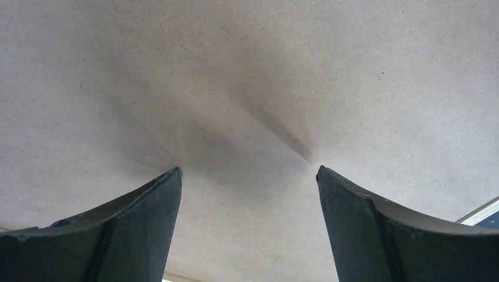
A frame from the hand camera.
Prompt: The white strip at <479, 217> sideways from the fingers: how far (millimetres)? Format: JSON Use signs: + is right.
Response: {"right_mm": 204}

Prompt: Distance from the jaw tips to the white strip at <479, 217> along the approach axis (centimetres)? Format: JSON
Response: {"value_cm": 1.0}

